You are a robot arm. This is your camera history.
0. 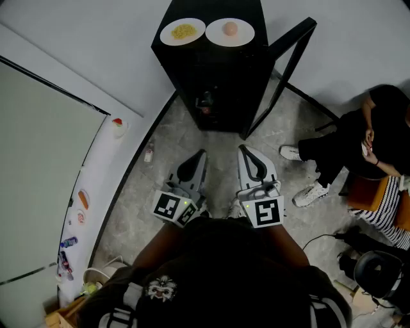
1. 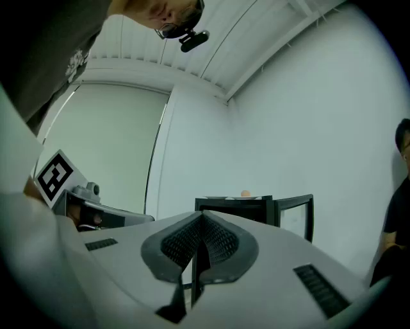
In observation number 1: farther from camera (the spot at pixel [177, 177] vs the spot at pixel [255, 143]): spot at pixel [255, 143]
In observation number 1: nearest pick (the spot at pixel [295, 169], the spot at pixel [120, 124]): spot at pixel [295, 169]
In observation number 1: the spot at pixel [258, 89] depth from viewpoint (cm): 108.0
